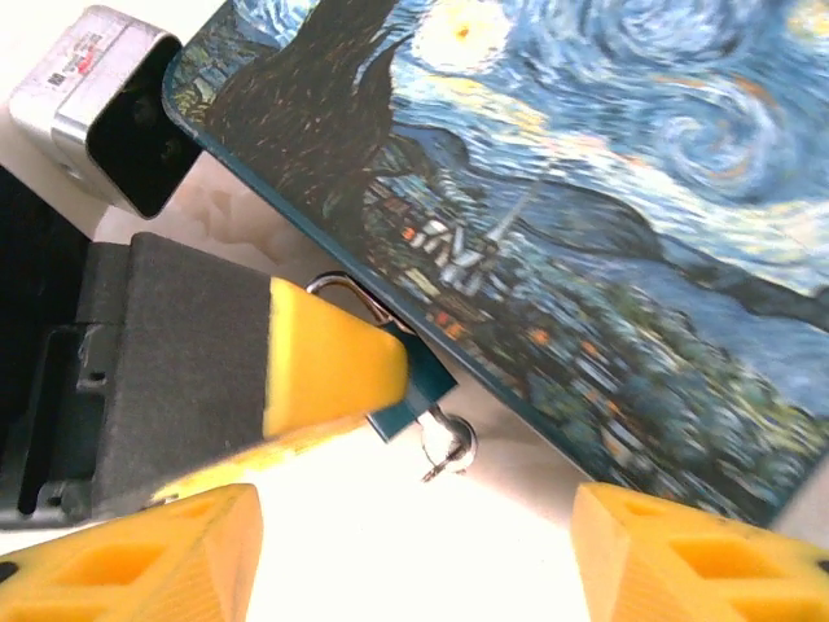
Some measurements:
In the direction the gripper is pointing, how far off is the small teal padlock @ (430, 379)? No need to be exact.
4 cm
